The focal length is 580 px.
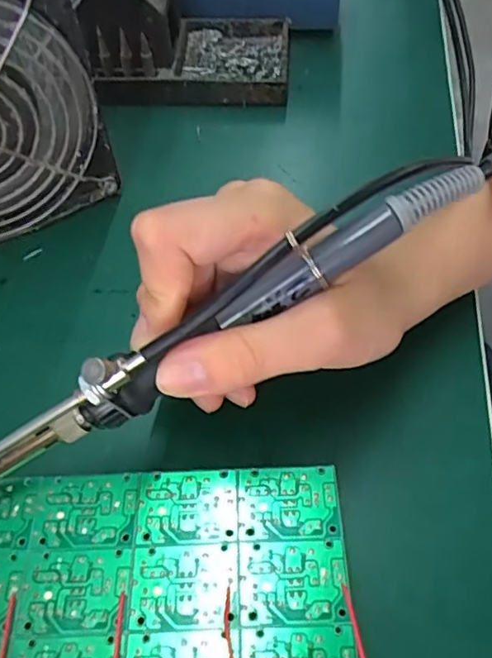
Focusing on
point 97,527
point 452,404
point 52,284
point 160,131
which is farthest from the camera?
point 160,131

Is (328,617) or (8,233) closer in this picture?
(328,617)

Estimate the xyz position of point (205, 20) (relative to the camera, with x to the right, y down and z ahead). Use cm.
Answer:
(-2.7, -20.7, 39.1)

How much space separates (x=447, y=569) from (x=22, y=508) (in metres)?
0.148

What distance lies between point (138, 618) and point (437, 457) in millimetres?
120

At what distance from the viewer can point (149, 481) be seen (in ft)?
0.682

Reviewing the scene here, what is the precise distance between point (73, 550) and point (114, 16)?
0.285 m

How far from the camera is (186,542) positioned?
7.73 inches

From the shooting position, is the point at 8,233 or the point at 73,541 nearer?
the point at 73,541

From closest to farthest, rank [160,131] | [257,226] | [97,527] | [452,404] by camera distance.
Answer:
[257,226] → [97,527] → [452,404] → [160,131]

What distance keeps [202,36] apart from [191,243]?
0.932 ft

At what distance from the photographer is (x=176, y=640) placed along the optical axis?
7.07 inches

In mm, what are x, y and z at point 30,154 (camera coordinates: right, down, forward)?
(-100, -81, 273)

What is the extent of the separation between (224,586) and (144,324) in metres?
0.088

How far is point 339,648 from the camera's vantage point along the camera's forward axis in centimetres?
17.6

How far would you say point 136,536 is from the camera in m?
0.198

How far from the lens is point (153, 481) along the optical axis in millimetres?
208

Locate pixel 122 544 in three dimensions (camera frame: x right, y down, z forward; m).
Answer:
(-0.041, 0.072, 0.197)

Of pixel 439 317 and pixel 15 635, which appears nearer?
pixel 15 635

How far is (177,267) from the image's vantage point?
172 millimetres

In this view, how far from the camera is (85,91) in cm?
26.5

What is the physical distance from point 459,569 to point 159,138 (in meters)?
0.269

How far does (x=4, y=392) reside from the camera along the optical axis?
246 mm
